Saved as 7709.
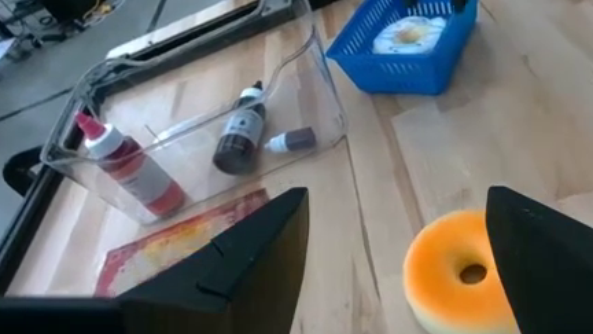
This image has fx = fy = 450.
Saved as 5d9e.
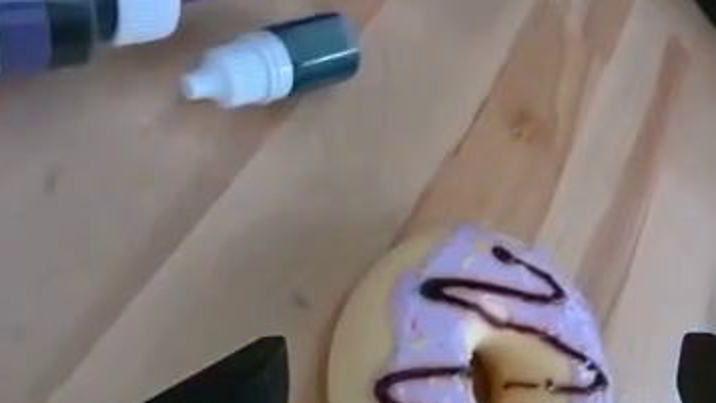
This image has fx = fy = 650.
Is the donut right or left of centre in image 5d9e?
Right.
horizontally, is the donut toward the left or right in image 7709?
Right.
